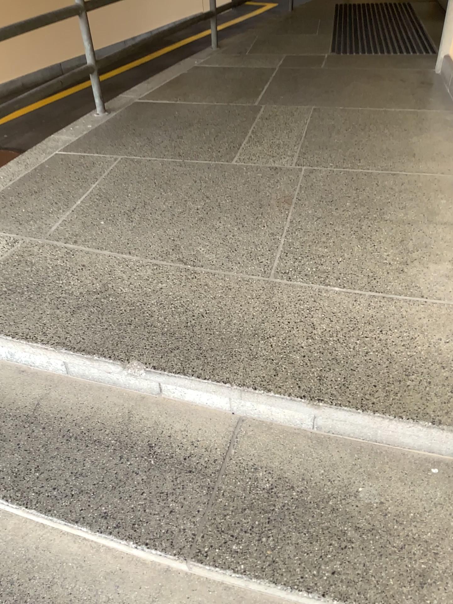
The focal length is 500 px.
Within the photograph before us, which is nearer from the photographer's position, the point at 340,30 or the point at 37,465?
the point at 37,465

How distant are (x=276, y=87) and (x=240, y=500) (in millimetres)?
2361

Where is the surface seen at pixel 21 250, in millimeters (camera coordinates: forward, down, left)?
(1595, -165, 656)

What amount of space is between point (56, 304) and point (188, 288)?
363 millimetres

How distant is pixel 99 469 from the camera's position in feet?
3.68

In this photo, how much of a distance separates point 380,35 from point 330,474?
3.52m

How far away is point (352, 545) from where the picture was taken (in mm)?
968

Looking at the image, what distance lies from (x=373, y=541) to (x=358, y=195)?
115cm

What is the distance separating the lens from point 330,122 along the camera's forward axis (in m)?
2.30

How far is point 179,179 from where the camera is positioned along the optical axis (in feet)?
6.27

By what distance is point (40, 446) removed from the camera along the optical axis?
1.18 metres

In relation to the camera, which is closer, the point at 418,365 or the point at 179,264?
the point at 418,365

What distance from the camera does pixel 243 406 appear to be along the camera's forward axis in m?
1.19

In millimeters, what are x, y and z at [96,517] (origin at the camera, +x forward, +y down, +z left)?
(1038, 445, 268)

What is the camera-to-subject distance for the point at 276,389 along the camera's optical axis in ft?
3.59

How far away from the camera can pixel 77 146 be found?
2213 mm

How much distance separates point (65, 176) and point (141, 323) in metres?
0.98

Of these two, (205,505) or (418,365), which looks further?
(418,365)

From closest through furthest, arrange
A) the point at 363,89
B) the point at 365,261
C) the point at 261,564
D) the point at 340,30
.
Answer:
the point at 261,564, the point at 365,261, the point at 363,89, the point at 340,30

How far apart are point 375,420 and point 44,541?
0.80m

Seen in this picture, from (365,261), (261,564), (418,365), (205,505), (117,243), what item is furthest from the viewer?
(117,243)

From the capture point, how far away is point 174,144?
219 centimetres

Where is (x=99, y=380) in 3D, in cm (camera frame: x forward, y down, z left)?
(132, 21, 34)
